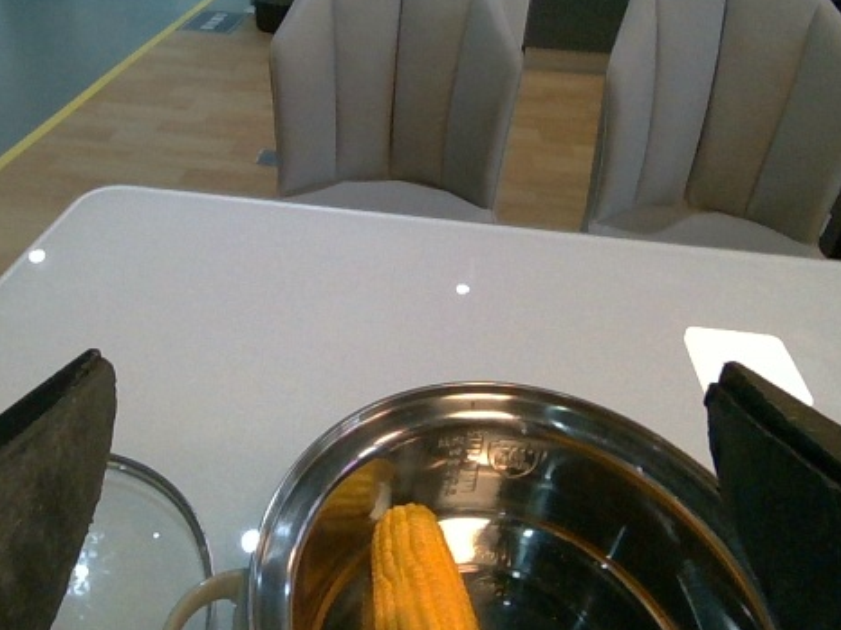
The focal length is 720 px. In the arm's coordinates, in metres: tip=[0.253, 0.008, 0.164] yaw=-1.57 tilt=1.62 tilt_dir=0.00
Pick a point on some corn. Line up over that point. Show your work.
Corn: at (425, 614)
Going straight down, the gripper lands: below the picture
Offset right in the picture: about 0.034 m
Offset up in the picture: about 0.113 m
Picture right, in the arm's axes = (cos(yaw), sin(yaw)) = (cos(-1.57), sin(-1.57)) = (0.001, -1.000)
Picture up, in the arm's axes = (-sin(yaw), cos(yaw)) = (1.000, 0.001)
Move = offset right * picture right + offset up * picture up = 0.034 * (0.001, -1.000) + 0.113 * (1.000, 0.001) = (0.113, -0.034) m
Goal = tip + move = (0.253, 0.008) + (0.113, -0.034) = (0.366, -0.026) m
Length of the move = sqrt(0.113^2 + (-0.034)^2) = 0.118 m
Lined up already (within 0.02 m)? 0.118 >= 0.02, so no
